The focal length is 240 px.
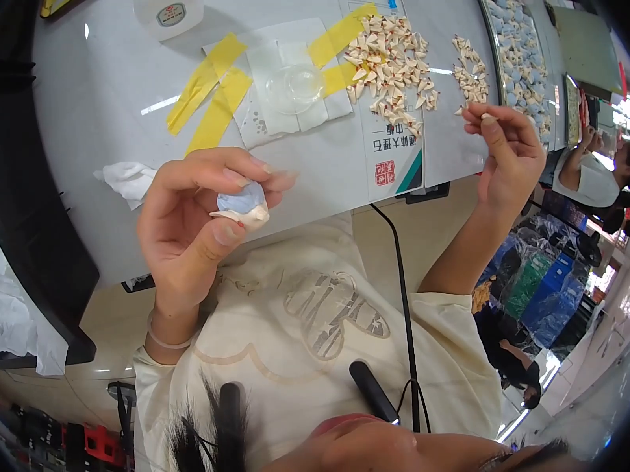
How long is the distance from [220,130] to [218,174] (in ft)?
0.25

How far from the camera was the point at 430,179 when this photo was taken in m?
0.24

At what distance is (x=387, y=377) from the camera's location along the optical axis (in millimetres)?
172

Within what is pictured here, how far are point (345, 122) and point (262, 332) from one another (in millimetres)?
197

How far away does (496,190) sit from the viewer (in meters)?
0.17

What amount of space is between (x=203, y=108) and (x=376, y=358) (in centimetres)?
24.2

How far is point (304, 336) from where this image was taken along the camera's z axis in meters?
0.21

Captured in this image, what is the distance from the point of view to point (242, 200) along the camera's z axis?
10.6 cm

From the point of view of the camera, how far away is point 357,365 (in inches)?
7.09

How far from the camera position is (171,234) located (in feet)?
0.40

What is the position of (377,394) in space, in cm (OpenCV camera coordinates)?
(5.2, 12.7, 15.9)

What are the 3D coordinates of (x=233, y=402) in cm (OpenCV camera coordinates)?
(-6.4, 13.8, 15.6)

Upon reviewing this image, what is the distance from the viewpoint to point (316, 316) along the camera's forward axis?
0.23m

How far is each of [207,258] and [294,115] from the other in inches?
4.60

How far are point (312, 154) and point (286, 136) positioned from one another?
28mm

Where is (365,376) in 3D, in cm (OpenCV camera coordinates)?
(4.3, 11.6, 17.2)

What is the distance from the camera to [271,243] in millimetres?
303
